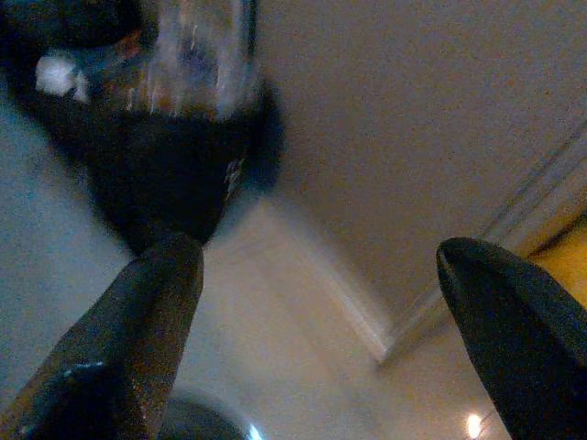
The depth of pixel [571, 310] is 0.064 m.
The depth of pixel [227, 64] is 0.666 m.
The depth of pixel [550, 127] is 0.377 m.
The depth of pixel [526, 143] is 0.403 m.
